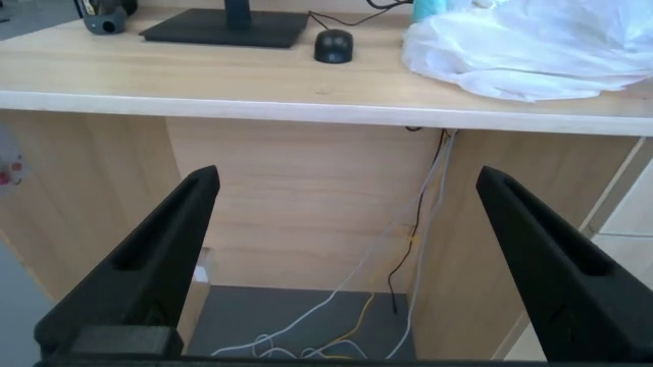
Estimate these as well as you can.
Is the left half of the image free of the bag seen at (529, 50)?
yes
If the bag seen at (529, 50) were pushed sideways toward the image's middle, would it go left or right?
left
